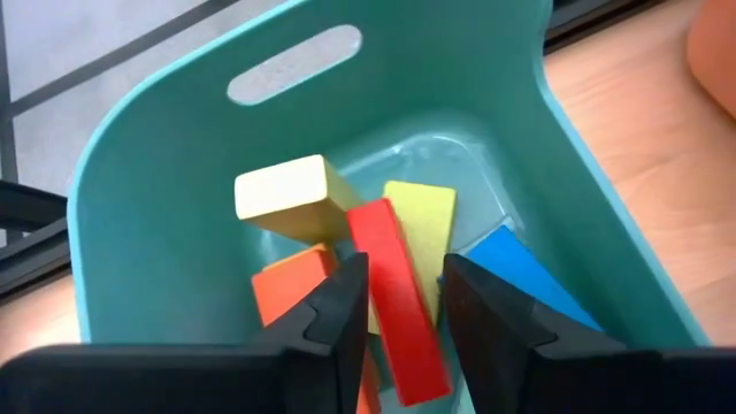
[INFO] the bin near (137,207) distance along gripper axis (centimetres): 1.4
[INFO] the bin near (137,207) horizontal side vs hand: left
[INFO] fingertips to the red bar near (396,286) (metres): 0.005
